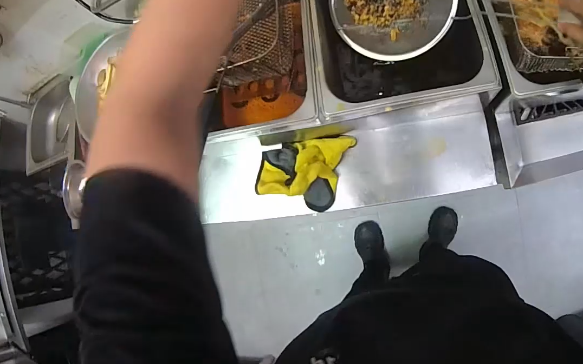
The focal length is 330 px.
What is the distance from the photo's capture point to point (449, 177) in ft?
1.941

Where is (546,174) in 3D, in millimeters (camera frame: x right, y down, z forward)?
(506, -1, 527)

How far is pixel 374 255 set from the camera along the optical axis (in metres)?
1.334

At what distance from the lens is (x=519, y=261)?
1162 millimetres

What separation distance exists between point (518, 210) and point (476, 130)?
33.94 inches

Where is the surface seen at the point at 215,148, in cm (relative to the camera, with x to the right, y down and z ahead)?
(-16.8, -7.0, 71.5)

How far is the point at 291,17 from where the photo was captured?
20.53 inches

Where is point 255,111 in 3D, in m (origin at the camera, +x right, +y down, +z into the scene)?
(-0.074, -0.138, 0.650)

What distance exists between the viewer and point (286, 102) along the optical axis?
621 millimetres

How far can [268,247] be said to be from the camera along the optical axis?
62.41 inches

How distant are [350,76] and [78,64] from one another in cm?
109.9

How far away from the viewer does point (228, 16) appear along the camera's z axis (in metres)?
0.222

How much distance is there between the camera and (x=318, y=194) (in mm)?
625

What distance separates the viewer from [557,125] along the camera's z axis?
0.664 meters
